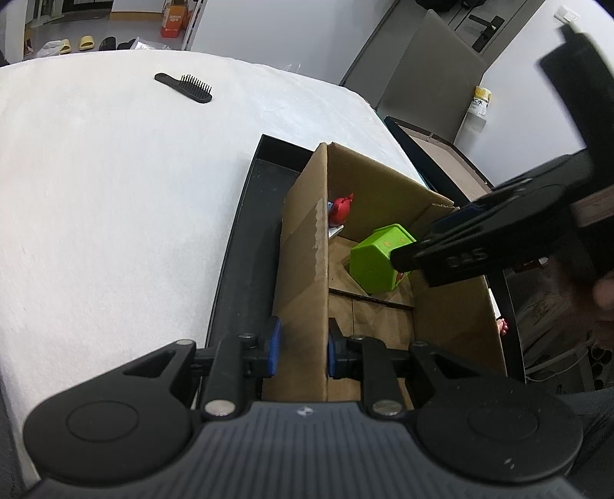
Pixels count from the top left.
Input: Which is the more distant of the spot at (505, 88) and the spot at (126, 157)?
Output: spot at (505, 88)
Input: What distance separates the spot at (126, 157) from the spot at (147, 218), in mm? A rough figure will do.
Output: 95
Input: I'd like the distance from the camera to the spot at (230, 285). I need it in mm. A rough figure will do.
Output: 224
Input: Estimate depth: the spot at (385, 24). I need it in mm. A rough figure will do.
Output: 1158
Input: What's the range from the camera to the spot at (481, 55), in mm? A rough figure will do.
Output: 746
Input: Give me the depth of the spot at (147, 218). I need it in mm. A rough figure will do.
Output: 231
